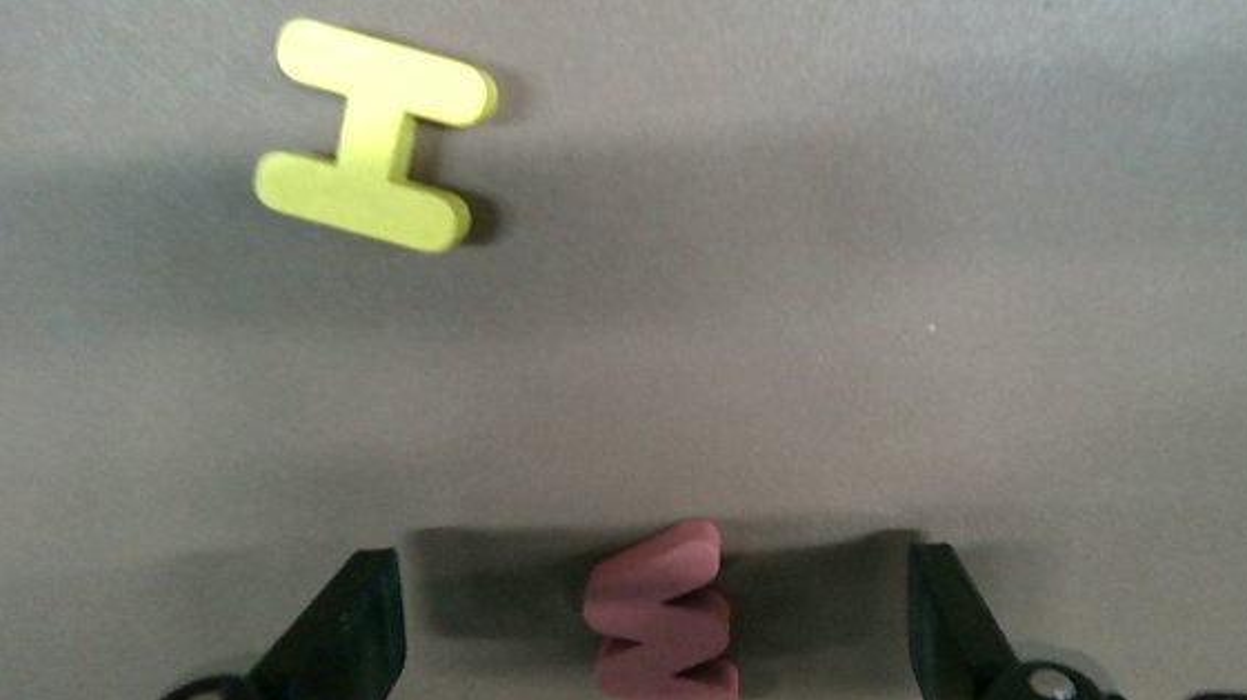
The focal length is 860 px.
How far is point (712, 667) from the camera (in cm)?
15.0
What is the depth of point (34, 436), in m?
0.149
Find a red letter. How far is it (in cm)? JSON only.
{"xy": [665, 623], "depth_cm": 14.4}
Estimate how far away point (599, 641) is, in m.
0.154
